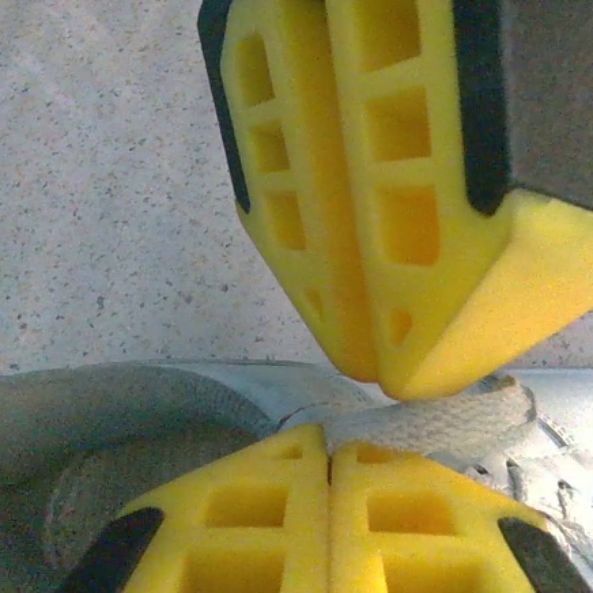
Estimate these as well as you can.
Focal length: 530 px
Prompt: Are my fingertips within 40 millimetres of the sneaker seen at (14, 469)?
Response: no

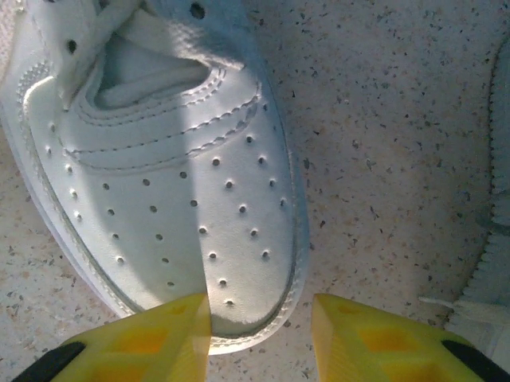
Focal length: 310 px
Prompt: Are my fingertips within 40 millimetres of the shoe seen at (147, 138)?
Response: no

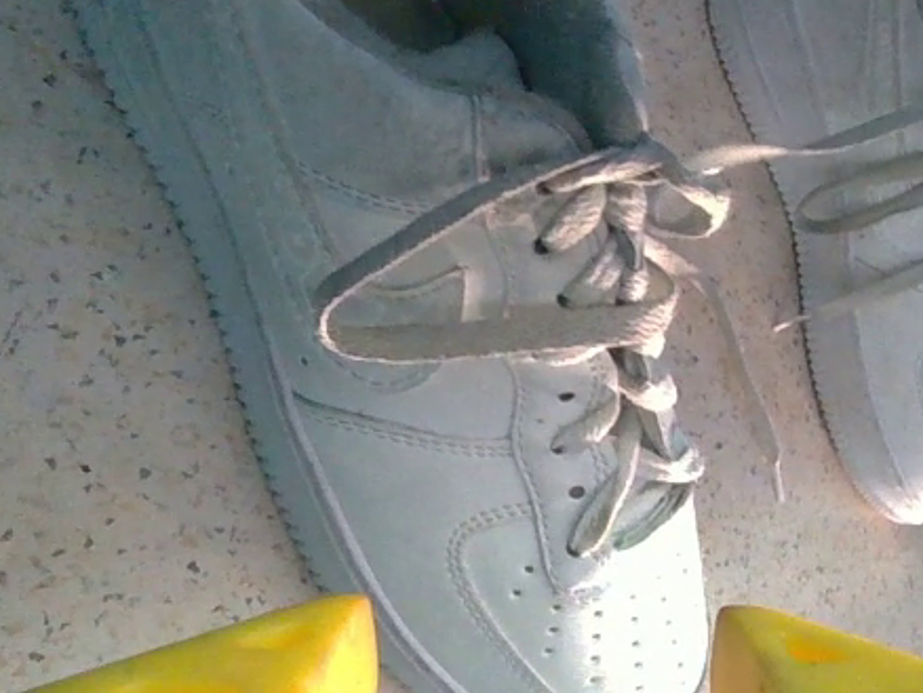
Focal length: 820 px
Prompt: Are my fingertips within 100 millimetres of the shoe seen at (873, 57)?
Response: no

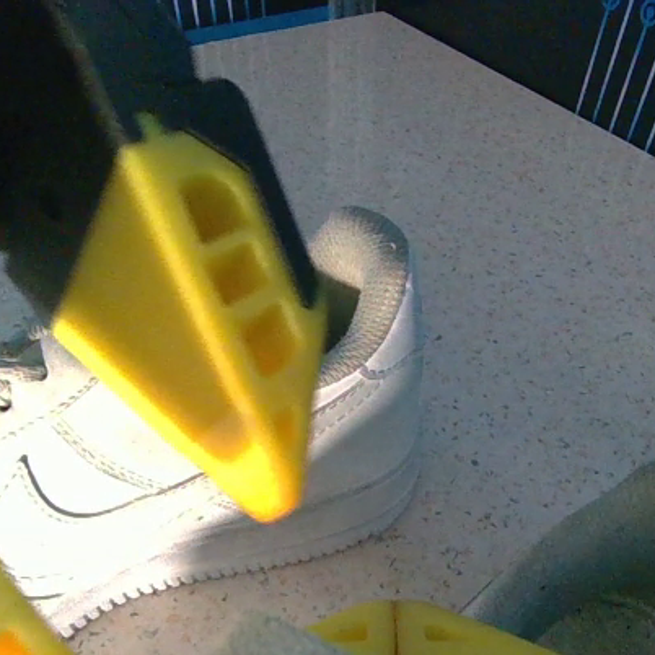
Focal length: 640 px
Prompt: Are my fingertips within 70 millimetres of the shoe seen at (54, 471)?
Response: no

